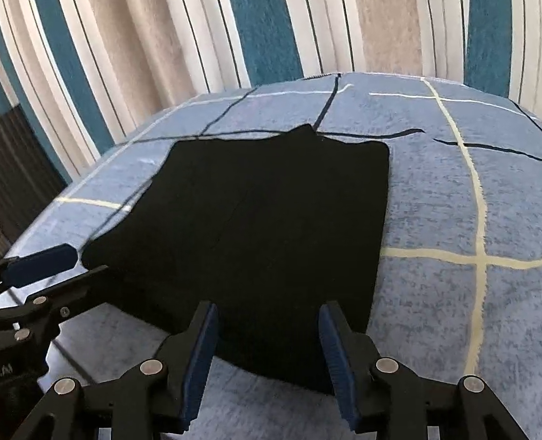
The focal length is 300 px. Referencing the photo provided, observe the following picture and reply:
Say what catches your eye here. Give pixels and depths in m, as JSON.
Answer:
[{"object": "cloth", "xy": [512, 248], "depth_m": 0.150}]

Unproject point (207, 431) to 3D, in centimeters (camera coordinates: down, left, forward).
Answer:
(10.4, 3.1, 12.0)

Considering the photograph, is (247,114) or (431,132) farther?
(247,114)

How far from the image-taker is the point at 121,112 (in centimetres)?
79.0

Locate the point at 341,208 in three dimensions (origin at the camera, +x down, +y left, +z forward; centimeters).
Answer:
(-0.8, -4.8, 20.0)

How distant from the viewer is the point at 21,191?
37.60 inches

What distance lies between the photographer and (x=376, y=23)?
17.11 inches

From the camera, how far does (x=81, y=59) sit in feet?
2.168

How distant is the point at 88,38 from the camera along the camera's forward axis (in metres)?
0.625

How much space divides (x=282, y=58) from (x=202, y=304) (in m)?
0.578

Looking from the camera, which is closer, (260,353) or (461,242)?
(260,353)

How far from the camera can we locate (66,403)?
0.053 metres

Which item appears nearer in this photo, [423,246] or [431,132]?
[423,246]

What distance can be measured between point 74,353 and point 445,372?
0.782 ft

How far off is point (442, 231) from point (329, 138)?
0.165 meters

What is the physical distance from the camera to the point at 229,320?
0.506ft

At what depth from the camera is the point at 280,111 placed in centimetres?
39.1

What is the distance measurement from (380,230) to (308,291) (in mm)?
62
